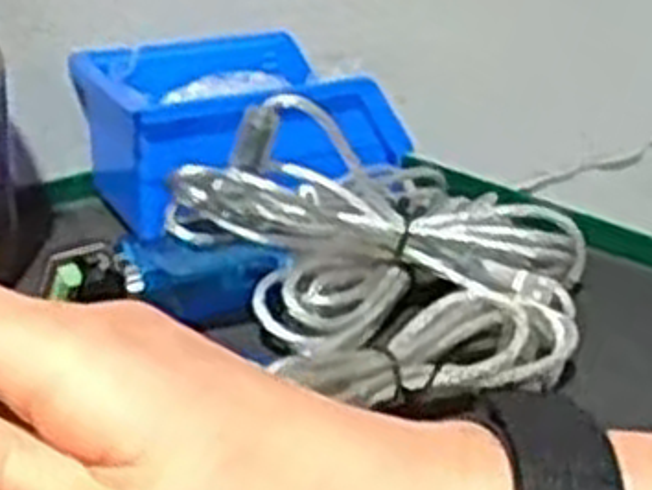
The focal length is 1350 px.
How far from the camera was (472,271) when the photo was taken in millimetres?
536

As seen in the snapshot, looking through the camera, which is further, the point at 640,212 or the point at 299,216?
the point at 640,212

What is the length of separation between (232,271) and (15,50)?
0.19 metres

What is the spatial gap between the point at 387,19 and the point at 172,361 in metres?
0.55

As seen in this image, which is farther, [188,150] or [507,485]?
[188,150]

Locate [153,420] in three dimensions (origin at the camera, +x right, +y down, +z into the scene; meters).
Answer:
(-0.033, 0.034, 0.262)

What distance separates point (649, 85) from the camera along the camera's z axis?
975 mm

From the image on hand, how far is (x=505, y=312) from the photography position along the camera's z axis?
486 mm

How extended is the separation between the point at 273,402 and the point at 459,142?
60.2 cm

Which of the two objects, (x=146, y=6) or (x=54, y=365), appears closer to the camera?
(x=54, y=365)

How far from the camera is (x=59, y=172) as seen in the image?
2.230 ft

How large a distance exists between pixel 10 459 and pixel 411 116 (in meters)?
0.59

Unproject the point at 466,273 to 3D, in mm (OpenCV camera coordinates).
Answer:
(56, 11, 536)

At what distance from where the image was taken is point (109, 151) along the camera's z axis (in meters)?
0.69

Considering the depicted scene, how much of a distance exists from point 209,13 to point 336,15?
0.294 ft

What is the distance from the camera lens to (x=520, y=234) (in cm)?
54.1

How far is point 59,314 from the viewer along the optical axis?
0.902 feet

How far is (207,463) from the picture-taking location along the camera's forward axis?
0.26m

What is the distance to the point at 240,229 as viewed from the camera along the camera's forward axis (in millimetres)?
536

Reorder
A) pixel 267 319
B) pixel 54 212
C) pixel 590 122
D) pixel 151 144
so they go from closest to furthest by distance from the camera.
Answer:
1. pixel 267 319
2. pixel 151 144
3. pixel 54 212
4. pixel 590 122

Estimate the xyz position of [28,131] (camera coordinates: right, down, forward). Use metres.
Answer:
(-0.147, -0.056, 0.665)

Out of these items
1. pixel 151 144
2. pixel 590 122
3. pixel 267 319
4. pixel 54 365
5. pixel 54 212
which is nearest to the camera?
pixel 54 365

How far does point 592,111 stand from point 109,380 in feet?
2.36
